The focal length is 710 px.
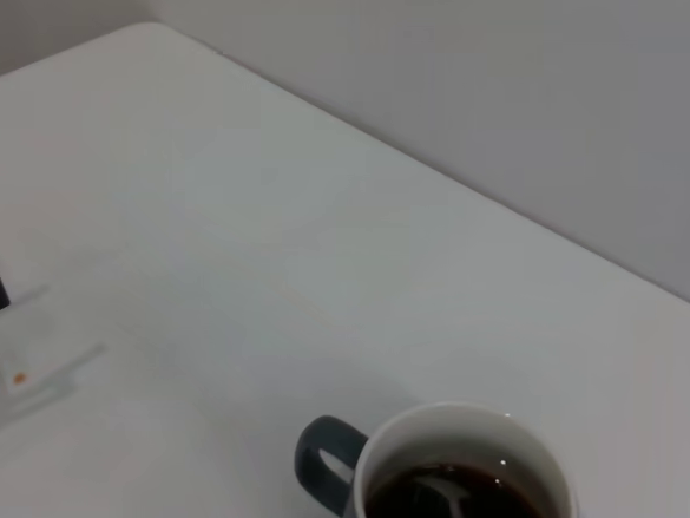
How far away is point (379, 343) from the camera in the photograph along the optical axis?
0.410 meters

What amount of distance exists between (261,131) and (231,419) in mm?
268

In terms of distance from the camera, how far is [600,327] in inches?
16.45

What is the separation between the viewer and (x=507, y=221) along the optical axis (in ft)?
1.589

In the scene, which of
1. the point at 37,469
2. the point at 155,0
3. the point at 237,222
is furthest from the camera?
the point at 155,0

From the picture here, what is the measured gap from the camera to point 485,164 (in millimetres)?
486

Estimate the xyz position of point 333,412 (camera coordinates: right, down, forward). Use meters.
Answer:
(-0.006, 0.081, 0.378)

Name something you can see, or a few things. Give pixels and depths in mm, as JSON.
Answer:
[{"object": "cup", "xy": [460, 486], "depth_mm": 283}]

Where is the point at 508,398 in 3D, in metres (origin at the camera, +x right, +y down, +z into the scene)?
(0.087, 0.074, 0.382)

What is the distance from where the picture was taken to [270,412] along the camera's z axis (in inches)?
14.89

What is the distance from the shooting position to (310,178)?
52.3 centimetres

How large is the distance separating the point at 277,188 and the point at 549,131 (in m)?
0.193

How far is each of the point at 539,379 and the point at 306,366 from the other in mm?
128

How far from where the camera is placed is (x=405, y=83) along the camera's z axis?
0.493 metres

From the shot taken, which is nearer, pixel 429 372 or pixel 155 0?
pixel 429 372

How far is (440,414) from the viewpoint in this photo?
275 millimetres

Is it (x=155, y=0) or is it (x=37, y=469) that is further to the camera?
(x=155, y=0)

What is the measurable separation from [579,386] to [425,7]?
240 millimetres
